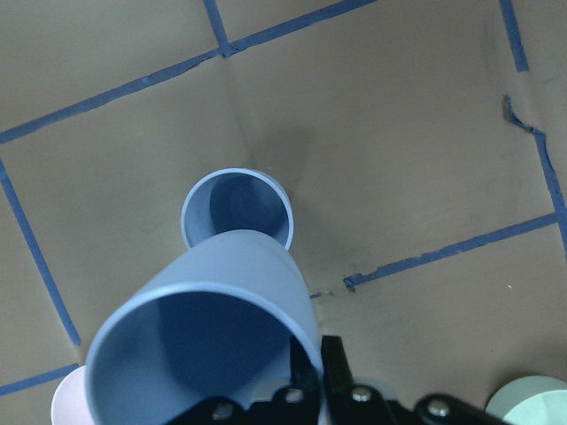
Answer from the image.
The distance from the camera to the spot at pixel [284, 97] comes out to 0.369 m.
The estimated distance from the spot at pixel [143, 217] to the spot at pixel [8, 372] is 0.227 m.
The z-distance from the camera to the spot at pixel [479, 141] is 0.367 m.
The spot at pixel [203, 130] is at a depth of 0.377 m.
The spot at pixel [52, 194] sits 0.393 m from the camera.
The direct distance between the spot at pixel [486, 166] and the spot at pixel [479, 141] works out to 0.023 m.
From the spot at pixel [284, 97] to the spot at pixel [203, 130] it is 0.081 m.
